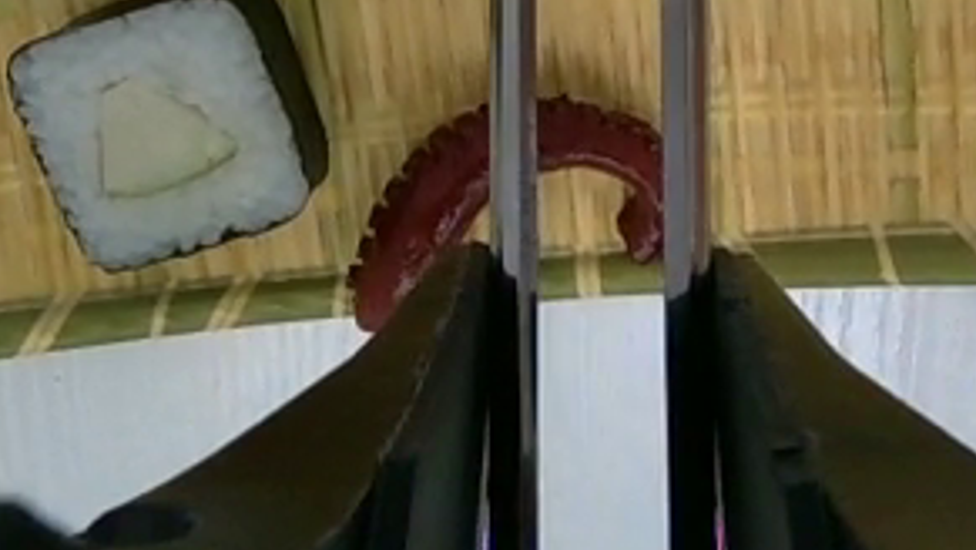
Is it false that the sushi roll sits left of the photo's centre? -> no
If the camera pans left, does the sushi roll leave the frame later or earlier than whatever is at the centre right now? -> later
